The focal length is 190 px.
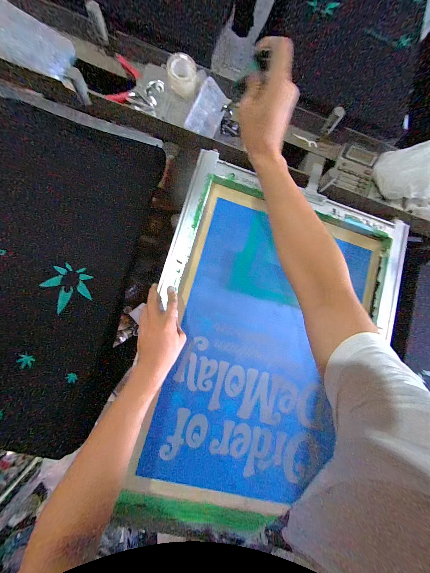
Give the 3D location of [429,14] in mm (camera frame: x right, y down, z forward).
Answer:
(1109, -1407, 989)

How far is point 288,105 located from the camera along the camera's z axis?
0.855 ft

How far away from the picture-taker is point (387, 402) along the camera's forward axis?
0.571ft

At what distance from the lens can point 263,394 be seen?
1.375 feet

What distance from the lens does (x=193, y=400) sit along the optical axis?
39.8 cm

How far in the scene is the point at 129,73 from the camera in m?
0.45

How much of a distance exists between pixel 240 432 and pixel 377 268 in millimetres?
501

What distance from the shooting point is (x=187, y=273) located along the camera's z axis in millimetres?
418

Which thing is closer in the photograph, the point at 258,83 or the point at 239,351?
the point at 258,83

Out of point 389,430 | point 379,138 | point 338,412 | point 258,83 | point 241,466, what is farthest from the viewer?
point 379,138

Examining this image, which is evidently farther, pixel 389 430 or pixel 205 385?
pixel 205 385

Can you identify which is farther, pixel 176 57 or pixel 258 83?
pixel 176 57

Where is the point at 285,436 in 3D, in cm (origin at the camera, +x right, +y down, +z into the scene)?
(15.4, 32.7, 41.7)

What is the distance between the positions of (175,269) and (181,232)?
0.264 ft

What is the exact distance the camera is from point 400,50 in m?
0.36

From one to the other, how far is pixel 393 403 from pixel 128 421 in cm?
33.3

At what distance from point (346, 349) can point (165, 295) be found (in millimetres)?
302

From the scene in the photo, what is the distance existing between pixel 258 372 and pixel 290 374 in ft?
0.25

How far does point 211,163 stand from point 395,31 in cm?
39.7

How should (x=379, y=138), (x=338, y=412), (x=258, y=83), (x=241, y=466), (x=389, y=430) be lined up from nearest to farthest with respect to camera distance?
1. (x=389, y=430)
2. (x=338, y=412)
3. (x=258, y=83)
4. (x=241, y=466)
5. (x=379, y=138)

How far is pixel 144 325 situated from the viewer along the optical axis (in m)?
0.34

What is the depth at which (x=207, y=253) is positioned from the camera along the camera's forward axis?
428 mm

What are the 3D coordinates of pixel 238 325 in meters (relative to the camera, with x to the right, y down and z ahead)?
(0.051, 0.087, 0.423)
